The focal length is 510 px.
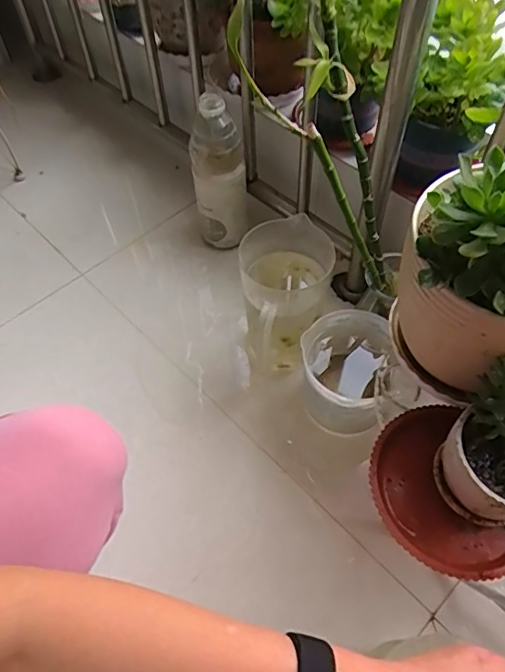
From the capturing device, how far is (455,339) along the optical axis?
463mm

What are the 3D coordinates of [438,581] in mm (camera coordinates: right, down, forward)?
(241, 317, 654)

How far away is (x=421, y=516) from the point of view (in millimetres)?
510

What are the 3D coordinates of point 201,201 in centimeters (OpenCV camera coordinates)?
(-9.1, -24.0, 90.7)

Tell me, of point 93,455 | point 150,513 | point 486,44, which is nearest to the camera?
point 93,455

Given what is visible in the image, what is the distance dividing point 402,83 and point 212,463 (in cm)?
56.5

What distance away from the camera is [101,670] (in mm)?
247

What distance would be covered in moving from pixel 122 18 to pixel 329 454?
94.8 centimetres

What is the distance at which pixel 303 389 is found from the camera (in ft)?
2.67

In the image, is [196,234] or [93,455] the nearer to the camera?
[93,455]

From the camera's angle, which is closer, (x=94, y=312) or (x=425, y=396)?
(x=425, y=396)

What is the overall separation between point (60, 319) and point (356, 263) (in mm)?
531

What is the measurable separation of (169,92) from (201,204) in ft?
1.01

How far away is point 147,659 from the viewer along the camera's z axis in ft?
0.84

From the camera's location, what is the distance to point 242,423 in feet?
2.61

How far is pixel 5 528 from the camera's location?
0.39 m

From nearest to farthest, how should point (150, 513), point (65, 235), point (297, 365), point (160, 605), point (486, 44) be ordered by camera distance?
point (160, 605)
point (486, 44)
point (150, 513)
point (297, 365)
point (65, 235)

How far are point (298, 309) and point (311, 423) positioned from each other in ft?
0.62

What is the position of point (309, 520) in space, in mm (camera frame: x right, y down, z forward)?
(79, 257, 705)

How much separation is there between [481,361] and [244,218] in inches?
23.15

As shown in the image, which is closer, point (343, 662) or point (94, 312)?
point (343, 662)

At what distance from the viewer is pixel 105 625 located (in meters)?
0.25

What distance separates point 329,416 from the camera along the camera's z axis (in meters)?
0.77
